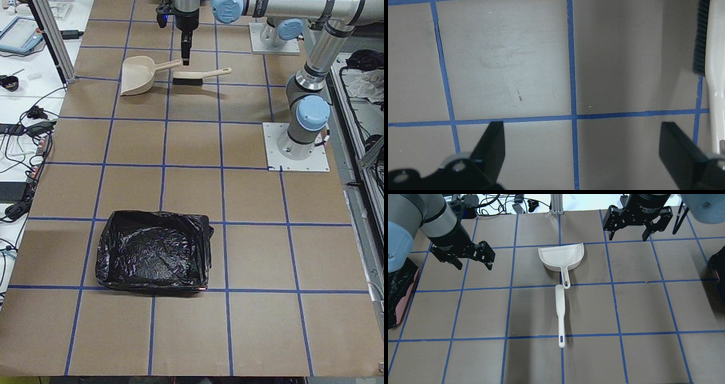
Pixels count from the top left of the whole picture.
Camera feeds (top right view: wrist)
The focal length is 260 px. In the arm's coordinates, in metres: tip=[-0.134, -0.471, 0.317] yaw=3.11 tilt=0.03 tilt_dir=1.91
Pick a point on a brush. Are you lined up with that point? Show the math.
Brush: at (714, 71)
Going straight down, the gripper lands at: (571, 45)
Error right in the picture ≈ 0.230 m
Error up in the picture ≈ -0.040 m
Picture right, in the arm's axes = (cos(yaw), sin(yaw)) = (cos(3.11), sin(3.11)) = (-1.000, 0.032)
Picture up, in the arm's axes = (-sin(yaw), cos(yaw)) = (-0.032, -1.000)
Move = error right · picture right + error up · picture up = 0.230 · (-1.000, 0.032) + (-0.040) · (-0.032, -1.000) = (-0.229, 0.047) m
New position = tip + move = (-0.134, -0.471) + (-0.229, 0.047) = (-0.363, -0.424) m
Length of the move = √((-0.229)² + 0.047²) = 0.234 m
Lined up (within 0.02 m)? 0.234 ≥ 0.02, so no
